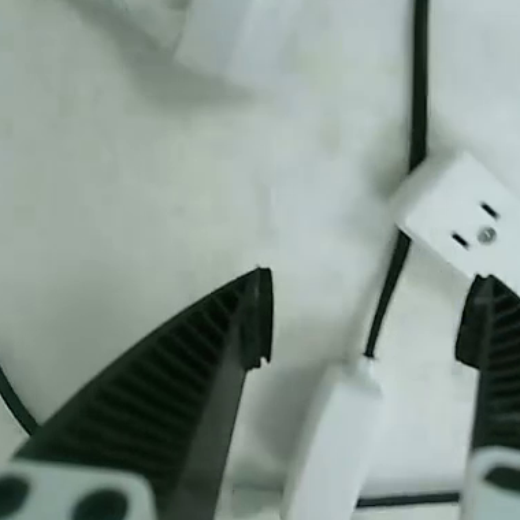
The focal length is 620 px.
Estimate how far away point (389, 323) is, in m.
0.210
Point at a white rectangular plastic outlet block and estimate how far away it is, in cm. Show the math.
Position in the image: (455, 208)
Endpoints: (453, 267), (517, 199)
Size in pixels = sqrt((517 - 453)**2 + (267 - 199)**2) = 93 px
Actual size ~ 2.7 cm
Depth = focal length * actual size / size in pixels = 620 * 2.7 / 93 = 18.0 cm
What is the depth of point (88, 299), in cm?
21.8
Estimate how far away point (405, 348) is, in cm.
21.1
